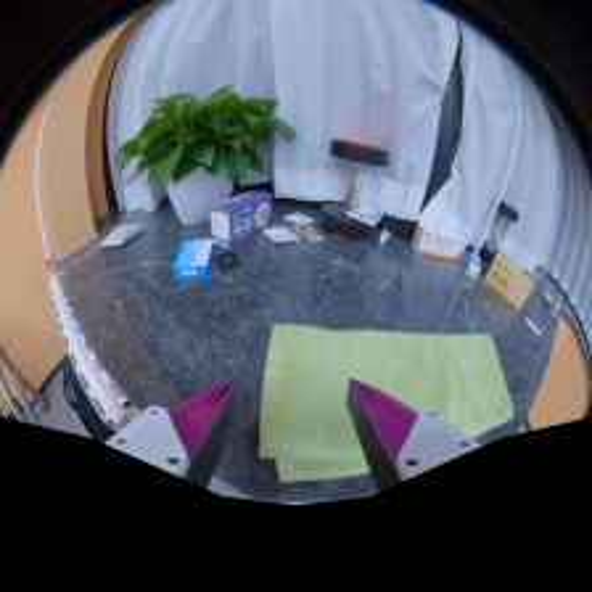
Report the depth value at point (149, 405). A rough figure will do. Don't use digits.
Two hundred nineteen millimetres
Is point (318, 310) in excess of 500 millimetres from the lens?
No
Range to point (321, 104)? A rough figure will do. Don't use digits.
Four hundred sixty-six millimetres
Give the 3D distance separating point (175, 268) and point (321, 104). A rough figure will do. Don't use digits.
Five hundred sixty-one millimetres
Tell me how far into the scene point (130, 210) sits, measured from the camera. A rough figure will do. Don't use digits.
Six hundred eighty-seven millimetres
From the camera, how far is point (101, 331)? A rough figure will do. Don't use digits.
Two hundred eighty-four millimetres
